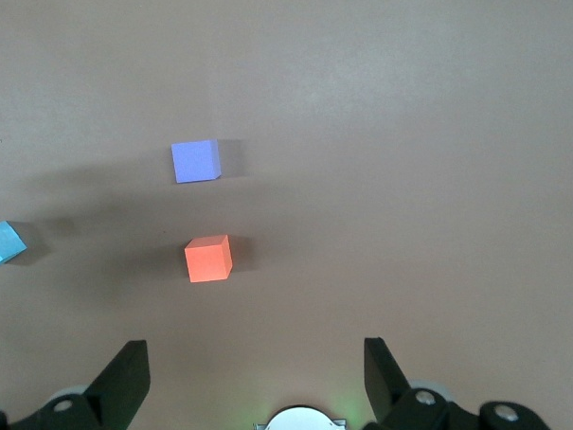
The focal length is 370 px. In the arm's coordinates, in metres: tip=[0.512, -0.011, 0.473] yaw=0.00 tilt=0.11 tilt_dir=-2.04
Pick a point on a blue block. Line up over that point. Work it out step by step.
Blue block: at (195, 158)
Spot straight below the gripper: (285, 187)
Error right in the picture ≈ -0.135 m
Error up in the picture ≈ 0.054 m
Picture right, in the arm's axes = (cos(yaw), sin(yaw)) = (cos(0.00), sin(0.00)) = (1.000, 0.000)
Picture up, in the arm's axes = (-sin(yaw), cos(yaw)) = (0.000, 1.000)
Move = error right × picture right + error up × picture up = -0.135 × (1.000, 0.000) + 0.054 × (0.000, 1.000) = (-0.135, 0.054) m
Target = tip + move = (0.512, -0.011) + (-0.135, 0.054) = (0.377, 0.043) m
Length of the move = √((-0.135)² + 0.054²) = 0.145 m
Lined up before moving (within 0.02 m)? 0.145 ≥ 0.02, so no
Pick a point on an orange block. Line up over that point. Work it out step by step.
Orange block: at (207, 253)
Spot straight below the gripper: (285, 187)
Error right in the picture ≈ -0.125 m
Error up in the picture ≈ -0.098 m
Picture right, in the arm's axes = (cos(yaw), sin(yaw)) = (cos(0.00), sin(0.00)) = (1.000, 0.000)
Picture up, in the arm's axes = (-sin(yaw), cos(yaw)) = (0.000, 1.000)
Move = error right × picture right + error up × picture up = -0.125 × (1.000, 0.000) + (-0.098) × (0.000, 1.000) = (-0.125, -0.098) m
Target = tip + move = (0.512, -0.011) + (-0.125, -0.098) = (0.387, -0.109) m
Length of the move = √((-0.125)² + (-0.098)²) = 0.159 m
Lined up before moving (within 0.02 m)? 0.159 ≥ 0.02, so no
